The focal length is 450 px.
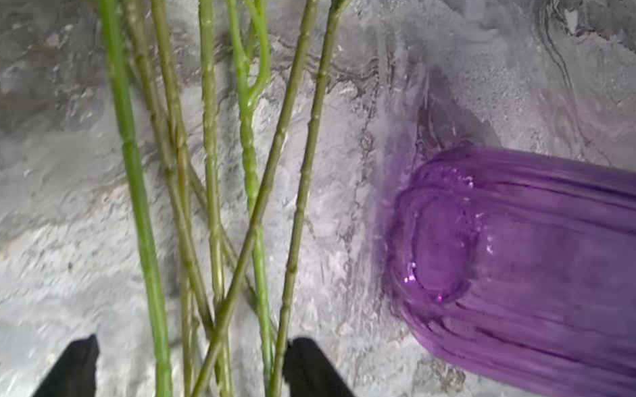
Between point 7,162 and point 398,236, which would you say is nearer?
point 7,162

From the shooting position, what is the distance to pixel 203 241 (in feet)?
0.602

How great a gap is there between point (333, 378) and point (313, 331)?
0.482ft

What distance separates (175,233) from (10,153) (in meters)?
0.068

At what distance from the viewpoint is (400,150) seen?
10.44 inches

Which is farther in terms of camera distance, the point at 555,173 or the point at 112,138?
the point at 555,173

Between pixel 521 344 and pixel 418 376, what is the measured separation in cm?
6.8

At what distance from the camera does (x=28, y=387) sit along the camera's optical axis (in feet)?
0.464

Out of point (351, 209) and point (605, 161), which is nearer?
point (351, 209)

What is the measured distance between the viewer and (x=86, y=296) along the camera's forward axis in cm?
15.2

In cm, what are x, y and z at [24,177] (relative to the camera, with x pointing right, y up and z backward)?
(-9.5, 0.5, -13.1)

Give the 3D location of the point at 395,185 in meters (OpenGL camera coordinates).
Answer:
(0.038, 0.009, -0.265)

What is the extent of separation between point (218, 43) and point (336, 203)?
3.78 inches

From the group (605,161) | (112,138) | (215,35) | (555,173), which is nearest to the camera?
(112,138)

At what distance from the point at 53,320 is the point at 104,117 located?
6.7cm

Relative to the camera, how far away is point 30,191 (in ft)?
0.437

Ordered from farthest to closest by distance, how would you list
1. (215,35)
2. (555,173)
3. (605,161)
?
1. (605,161)
2. (555,173)
3. (215,35)

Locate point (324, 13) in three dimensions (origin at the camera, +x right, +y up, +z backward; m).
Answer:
(0.003, 0.083, -0.217)

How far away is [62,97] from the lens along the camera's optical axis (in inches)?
5.35

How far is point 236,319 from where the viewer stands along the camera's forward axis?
0.199 meters

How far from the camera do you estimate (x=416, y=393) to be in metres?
0.292

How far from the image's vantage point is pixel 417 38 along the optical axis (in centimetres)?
26.7

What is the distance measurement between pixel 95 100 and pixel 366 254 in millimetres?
158
